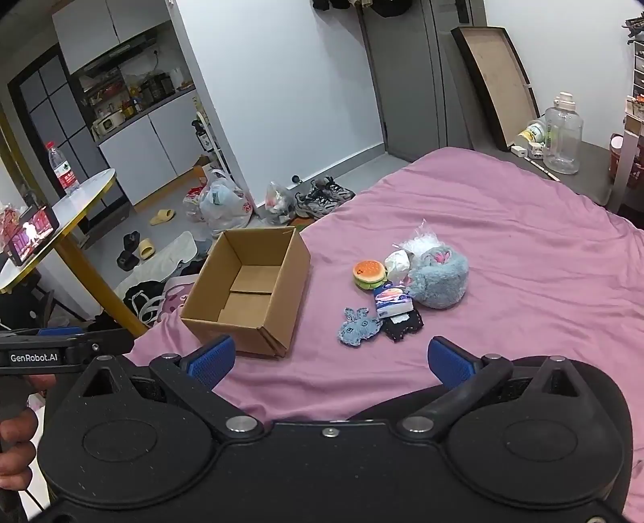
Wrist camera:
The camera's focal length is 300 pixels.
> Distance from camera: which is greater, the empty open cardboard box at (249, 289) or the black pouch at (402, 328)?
The empty open cardboard box.
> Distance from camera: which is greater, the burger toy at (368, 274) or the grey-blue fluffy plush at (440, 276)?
The burger toy.
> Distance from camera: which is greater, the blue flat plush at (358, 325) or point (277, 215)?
Point (277, 215).
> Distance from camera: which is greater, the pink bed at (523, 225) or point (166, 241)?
Point (166, 241).
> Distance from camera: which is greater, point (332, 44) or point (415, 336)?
Point (332, 44).
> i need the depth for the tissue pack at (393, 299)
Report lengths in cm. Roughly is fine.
41 centimeters.
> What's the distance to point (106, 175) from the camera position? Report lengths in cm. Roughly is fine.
70 centimeters.
